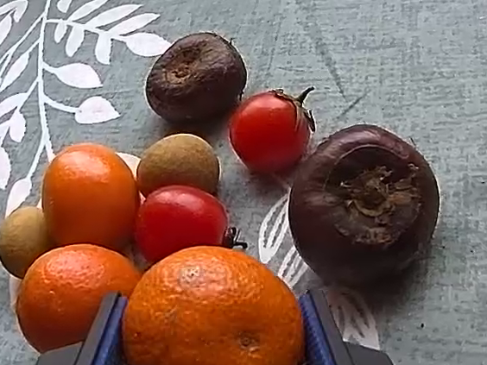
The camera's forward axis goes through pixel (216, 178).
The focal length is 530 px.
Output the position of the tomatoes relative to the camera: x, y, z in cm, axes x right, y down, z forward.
(1.9, -1.3, 17.9)

